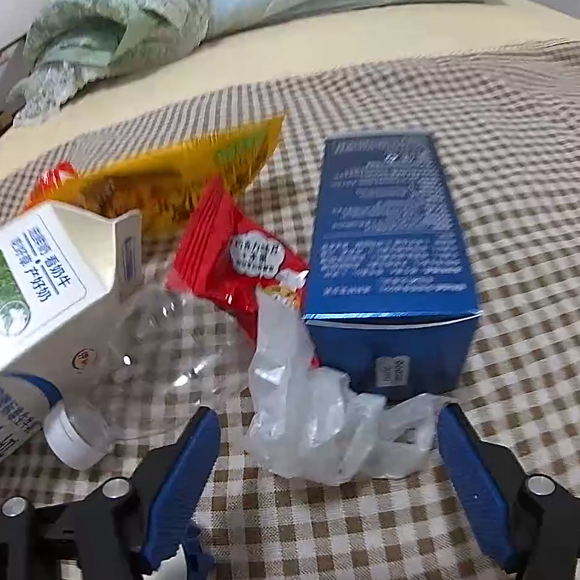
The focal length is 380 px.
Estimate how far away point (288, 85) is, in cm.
40.1
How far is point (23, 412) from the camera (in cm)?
12.5
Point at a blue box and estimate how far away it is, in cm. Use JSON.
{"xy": [392, 311], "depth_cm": 12.4}
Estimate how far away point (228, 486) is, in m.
0.14
